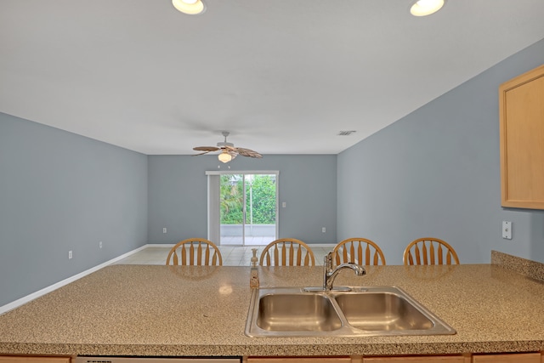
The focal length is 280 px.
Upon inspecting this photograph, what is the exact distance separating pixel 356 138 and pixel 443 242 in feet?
10.7

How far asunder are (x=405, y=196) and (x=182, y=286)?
10.1ft

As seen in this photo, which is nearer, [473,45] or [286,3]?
[286,3]

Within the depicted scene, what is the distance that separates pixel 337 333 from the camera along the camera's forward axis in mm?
1077

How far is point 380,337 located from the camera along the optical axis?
1049 mm

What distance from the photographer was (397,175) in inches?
153

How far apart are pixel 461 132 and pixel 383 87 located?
81 cm

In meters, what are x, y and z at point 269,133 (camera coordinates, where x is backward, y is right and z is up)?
(-4.73, -0.05, 0.80)

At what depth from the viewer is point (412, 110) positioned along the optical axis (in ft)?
11.2

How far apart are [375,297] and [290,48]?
5.35ft

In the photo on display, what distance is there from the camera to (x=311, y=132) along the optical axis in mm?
4605

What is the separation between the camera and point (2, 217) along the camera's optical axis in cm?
340

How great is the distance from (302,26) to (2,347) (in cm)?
199

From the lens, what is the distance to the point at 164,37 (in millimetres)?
1752

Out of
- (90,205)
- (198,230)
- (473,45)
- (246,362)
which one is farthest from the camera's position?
(198,230)

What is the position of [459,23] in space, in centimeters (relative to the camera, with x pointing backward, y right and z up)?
(-161, 108, 91)

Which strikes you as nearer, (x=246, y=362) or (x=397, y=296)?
(x=246, y=362)

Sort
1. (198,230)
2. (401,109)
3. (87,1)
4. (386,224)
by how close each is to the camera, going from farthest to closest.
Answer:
(198,230) > (386,224) > (401,109) > (87,1)

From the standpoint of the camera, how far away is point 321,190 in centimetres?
741

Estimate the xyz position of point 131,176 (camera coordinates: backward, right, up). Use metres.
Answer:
(-6.64, -3.34, 0.12)

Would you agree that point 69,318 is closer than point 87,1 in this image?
Yes

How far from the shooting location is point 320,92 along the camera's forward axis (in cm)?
274

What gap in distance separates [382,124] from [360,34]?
2637 millimetres
